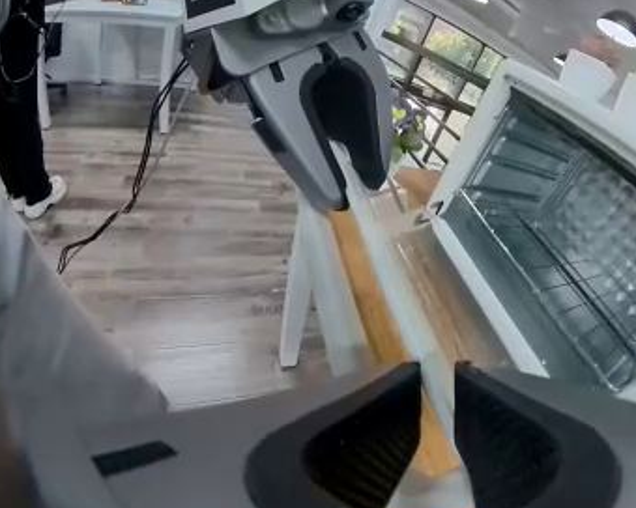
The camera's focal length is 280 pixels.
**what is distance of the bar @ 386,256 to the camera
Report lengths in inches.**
5.9 in

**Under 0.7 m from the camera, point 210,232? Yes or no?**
no

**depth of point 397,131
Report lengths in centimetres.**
39.5 cm

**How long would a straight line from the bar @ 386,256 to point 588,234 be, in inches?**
17.0 in

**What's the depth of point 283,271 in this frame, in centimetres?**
130.6 cm

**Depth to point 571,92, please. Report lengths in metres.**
0.159 m

